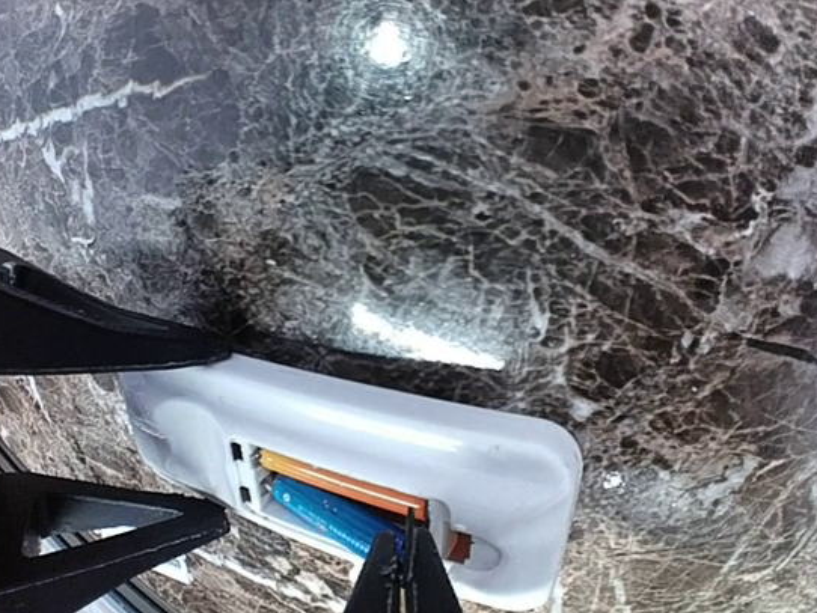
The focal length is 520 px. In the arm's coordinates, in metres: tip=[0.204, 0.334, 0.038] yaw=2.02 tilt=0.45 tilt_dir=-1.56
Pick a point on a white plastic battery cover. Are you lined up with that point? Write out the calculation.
White plastic battery cover: pixel (502, 472)
Going straight down, the gripper lands at: (449, 478)
Gap right in the picture ≈ 0.016 m
Gap up in the picture ≈ 0.018 m
Picture right, in the arm's axes = (cos(yaw), sin(yaw)) = (cos(2.02), sin(2.02)) = (-0.434, 0.901)
Picture up, in the arm's axes = (-sin(yaw), cos(yaw)) = (-0.901, -0.434)
Move = gap right · picture right + gap up · picture up = 0.016 · (-0.434, 0.901) + 0.018 · (-0.901, -0.434) = (-0.023, 0.007) m
New position = tip + move = (0.204, 0.334) + (-0.023, 0.007) = (0.181, 0.341) m
Distance to move = √((-0.023)² + 0.007²) = 0.024 m
Lined up (within 0.02 m)? 0.024 ≥ 0.02, so no
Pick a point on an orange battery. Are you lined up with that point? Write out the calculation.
Orange battery: pixel (389, 499)
Going straight down, the gripper lands at: (449, 478)
Gap right in the picture ≈ -0.007 m
Gap up in the picture ≈ 0.006 m (measured in the arm's xy plane; from this camera angle, the point appears below the landing spot)
Picture right, in the arm's axes = (cos(yaw), sin(yaw)) = (cos(2.02), sin(2.02)) = (-0.434, 0.901)
Picture up, in the arm's axes = (-sin(yaw), cos(yaw)) = (-0.901, -0.434)
Move = gap right · picture right + gap up · picture up = -0.007 · (-0.434, 0.901) + 0.006 · (-0.901, -0.434) = (-0.002, -0.009) m
New position = tip + move = (0.204, 0.334) + (-0.002, -0.009) = (0.202, 0.325) m
Distance to move = √((-0.002)² + (-0.009)²) = 0.009 m
Lined up (within 0.02 m)? 0.009 < 0.02, so yes
